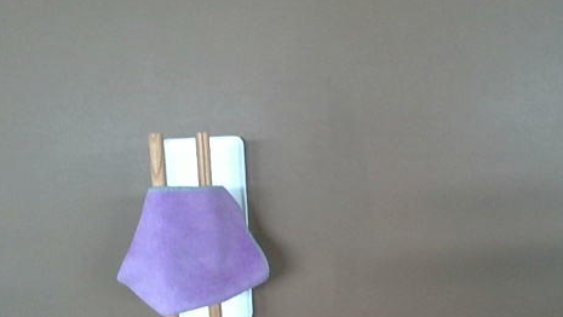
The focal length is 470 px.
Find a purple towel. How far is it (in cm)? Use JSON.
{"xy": [195, 257], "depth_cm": 49.0}
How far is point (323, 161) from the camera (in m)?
0.591
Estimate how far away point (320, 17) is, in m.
0.571
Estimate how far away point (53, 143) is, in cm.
60.9
